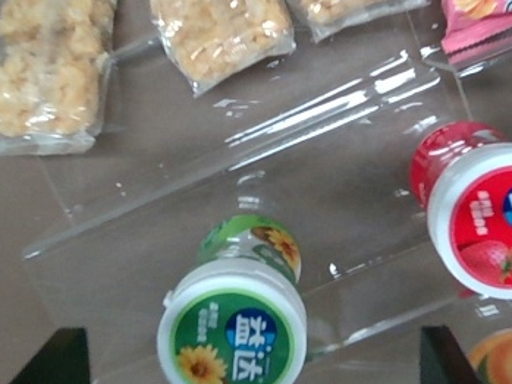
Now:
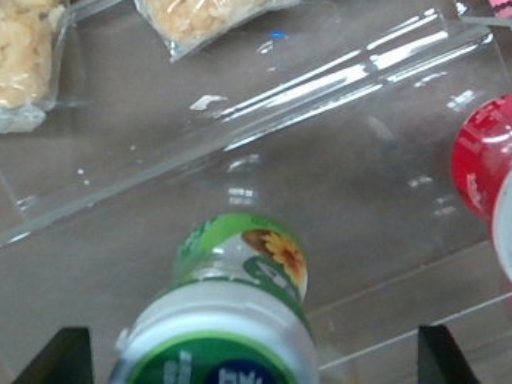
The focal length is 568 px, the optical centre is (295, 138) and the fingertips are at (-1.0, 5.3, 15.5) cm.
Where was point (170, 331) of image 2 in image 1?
[202, 289]
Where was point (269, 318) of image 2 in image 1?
[271, 282]
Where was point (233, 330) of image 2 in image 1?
[246, 288]
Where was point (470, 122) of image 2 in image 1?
[423, 144]
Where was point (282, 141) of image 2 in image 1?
[281, 159]
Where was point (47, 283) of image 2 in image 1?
[98, 271]
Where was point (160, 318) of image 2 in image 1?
[195, 281]
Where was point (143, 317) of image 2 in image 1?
[182, 282]
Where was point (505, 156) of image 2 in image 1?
[439, 168]
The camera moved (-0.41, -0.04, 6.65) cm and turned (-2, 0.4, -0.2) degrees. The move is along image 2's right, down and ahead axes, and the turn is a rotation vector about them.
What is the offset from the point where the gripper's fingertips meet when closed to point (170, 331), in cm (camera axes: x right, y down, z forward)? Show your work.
Match in image 1: (202, 289)
Lens distortion: small
Corrected for the turn = (202, 289) rotated by (2, -0.4, 0.2) degrees = (198, 268)
Shift in y = 268 - 331 = -63 px
Pixels from centre = 268 - 138 = 130 px
Depth = (focal length × move down - pixels from centre × move ahead) / shift = (568 × (-0.04) - 130 × 6.65) / (-63) = (-22.72 - 864.5) / (-63) = -887.22 / (-63) = 14.1 cm
Right of the camera = (x - centre x) × depth / focal length = (170 - 295) × 14.1 / 568 = -3.1 cm
Down from the camera = (y - centre y) × depth / focal length = (331 - 138) × 14.1 / 568 = 4.8 cm
From the fingertips = (right, down, depth) - fingertips = (-3.1, 4.8, 14.1) - (-1.0, 5.3, 15.5) = (-2.1, -0.5, -1.4) cm
Is that point where the fingertips would close? maybe
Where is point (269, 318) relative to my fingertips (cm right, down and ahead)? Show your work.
Match in image 1: (271, 282)
Lens distortion: small
Corrected for the turn = (271, 282) rotated by (2, -0.4, 0.2) degrees = (267, 261)
Shift in y = 261 - 318 = -57 px
Pixels from centre = 261 - 138 = 123 px
Depth = (focal length × move down - pixels from centre × move ahead) / shift = (568 × (-0.04) - 123 × 6.65) / (-57) = (-22.72 - 817.95) / (-57) = -840.67 / (-57) = 14.7 cm
Right of the camera = (x - centre x) × depth / focal length = (269 - 295) × 14.7 / 568 = -0.7 cm
Down from the camera = (y - centre y) × depth / focal length = (318 - 138) × 14.7 / 568 = 4.7 cm
From the fingertips = (right, down, depth) - fingertips = (-0.7, 4.7, 14.7) - (-1.0, 5.3, 15.5) = (0.3, -0.6, -0.8) cm
Is that point where the fingertips would close? yes
